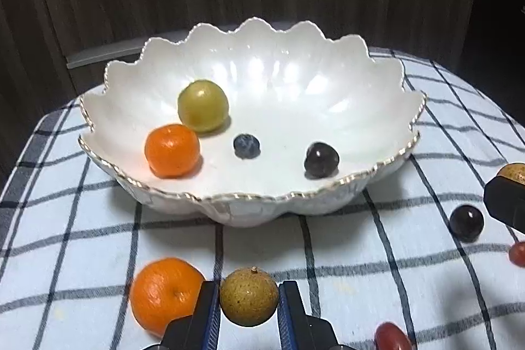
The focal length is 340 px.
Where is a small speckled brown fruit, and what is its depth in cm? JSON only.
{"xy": [249, 297], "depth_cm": 10.8}
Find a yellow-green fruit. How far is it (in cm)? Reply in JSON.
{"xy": [202, 106], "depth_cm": 28.1}
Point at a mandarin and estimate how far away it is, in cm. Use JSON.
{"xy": [164, 295], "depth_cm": 17.0}
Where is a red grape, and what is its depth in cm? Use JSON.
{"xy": [393, 345], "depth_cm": 16.1}
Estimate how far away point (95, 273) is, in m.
0.218
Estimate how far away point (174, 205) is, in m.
0.196
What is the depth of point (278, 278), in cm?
21.2
